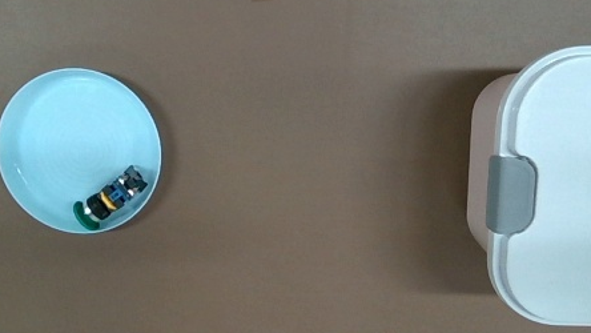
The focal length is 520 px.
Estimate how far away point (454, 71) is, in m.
0.554
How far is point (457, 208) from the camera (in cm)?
57.8
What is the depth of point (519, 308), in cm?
43.6
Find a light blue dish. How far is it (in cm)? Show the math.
Pixel: (75, 127)
Opposite edges: (18, 91), (138, 211)
Size in the image = √((138 − 18)² + (211 − 91)²) = 170 px
Real size ≈ 18.7 cm
Distance from the camera = focal length × real size / size in the image = 520 × 18.7 / 170 = 57.2 cm
